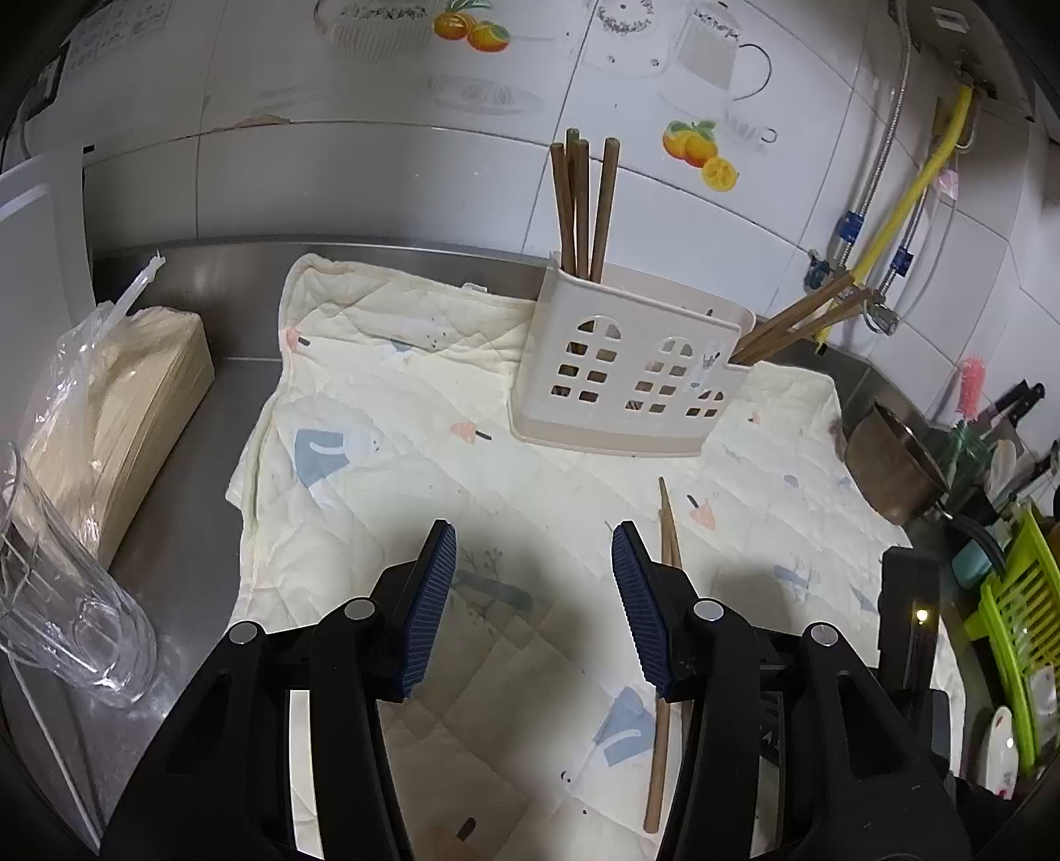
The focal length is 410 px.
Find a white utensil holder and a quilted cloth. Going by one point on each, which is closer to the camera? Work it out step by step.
White utensil holder: at (623, 369), depth ≈ 29.3 cm
Quilted cloth: at (521, 742), depth ≈ 15.9 cm
Depths: 15.9 < 29.3
Closer to the camera: quilted cloth
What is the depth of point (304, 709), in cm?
13.9
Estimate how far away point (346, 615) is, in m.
0.071
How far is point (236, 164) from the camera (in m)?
0.231
